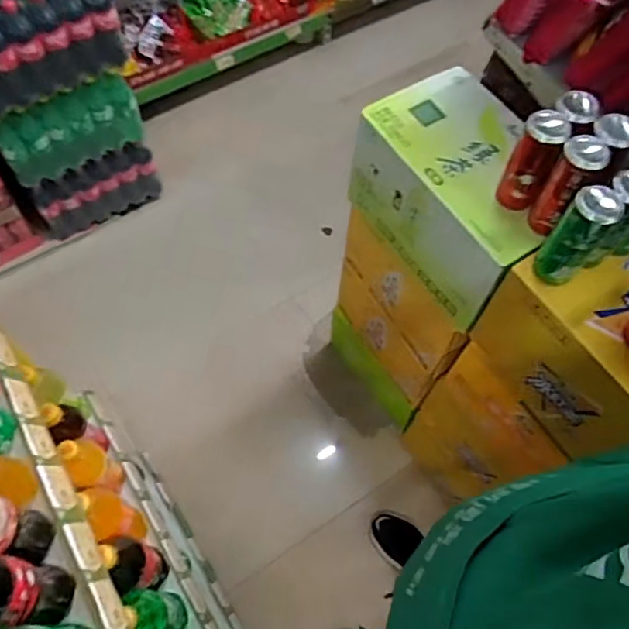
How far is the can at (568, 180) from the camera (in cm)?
77.9
